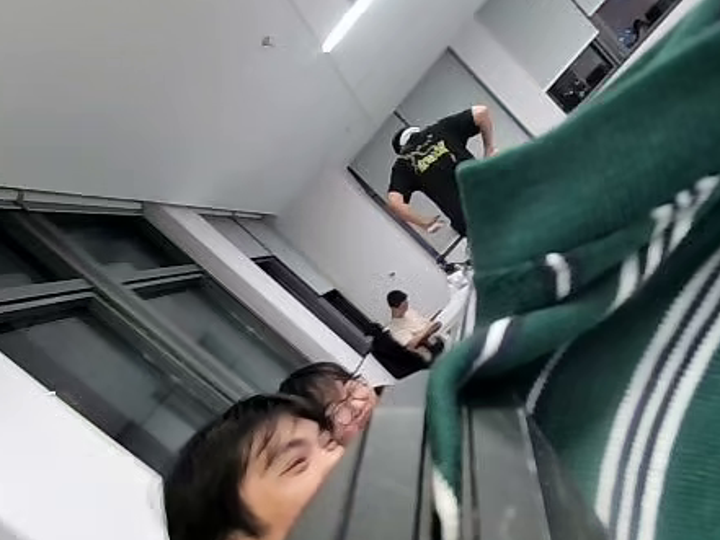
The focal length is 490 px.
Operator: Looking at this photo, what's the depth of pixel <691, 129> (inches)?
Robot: 3
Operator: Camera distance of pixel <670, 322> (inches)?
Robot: 3
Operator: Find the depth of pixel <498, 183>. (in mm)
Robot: 85
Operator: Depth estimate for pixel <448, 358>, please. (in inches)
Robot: 3
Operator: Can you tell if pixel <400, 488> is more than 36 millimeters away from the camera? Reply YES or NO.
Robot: YES.
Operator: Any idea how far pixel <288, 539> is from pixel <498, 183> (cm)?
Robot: 6
